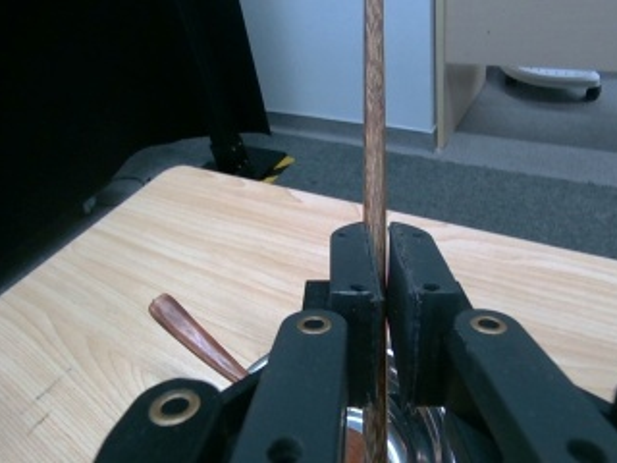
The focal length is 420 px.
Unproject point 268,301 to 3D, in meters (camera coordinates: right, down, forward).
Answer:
(-0.033, 0.060, 0.358)

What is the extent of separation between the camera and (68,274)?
17.26 inches

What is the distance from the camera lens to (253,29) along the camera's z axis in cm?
162.2

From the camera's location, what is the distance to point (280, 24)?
1537 mm

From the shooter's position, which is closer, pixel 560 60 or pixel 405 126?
pixel 560 60

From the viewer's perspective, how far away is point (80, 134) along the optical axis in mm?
1346

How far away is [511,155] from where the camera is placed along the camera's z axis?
4.579 feet

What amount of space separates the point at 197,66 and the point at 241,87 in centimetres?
16.8

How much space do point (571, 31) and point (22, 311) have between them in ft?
4.34

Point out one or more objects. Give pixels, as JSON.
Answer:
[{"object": "chopstick", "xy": [375, 145]}]

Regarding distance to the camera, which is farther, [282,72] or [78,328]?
[282,72]

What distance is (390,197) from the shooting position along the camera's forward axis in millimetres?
1361

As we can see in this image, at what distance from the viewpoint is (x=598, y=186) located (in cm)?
119.8

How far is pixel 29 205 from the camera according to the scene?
1.30 metres

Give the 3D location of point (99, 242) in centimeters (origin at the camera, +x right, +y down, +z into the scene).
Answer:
(-22.5, 1.2, 47.1)

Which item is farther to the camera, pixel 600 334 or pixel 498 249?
pixel 498 249

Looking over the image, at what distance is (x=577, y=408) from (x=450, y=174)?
142.7 centimetres

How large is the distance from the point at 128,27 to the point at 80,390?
132.4 cm
